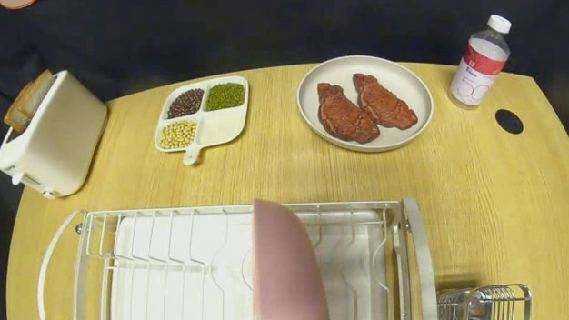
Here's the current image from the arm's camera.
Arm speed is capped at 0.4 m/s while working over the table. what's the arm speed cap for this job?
0.4 m/s
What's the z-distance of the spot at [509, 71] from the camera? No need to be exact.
Approx. 47 centimetres
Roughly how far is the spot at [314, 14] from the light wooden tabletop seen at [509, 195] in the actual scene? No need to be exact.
Approx. 44 centimetres
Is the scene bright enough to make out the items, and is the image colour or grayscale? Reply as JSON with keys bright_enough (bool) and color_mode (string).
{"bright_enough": true, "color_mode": "color"}
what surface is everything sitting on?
The items are on a light wood-grain table with a curved edge.
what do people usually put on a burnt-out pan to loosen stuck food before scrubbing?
Warm water and dish soap
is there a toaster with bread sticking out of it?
Yes, on the left.
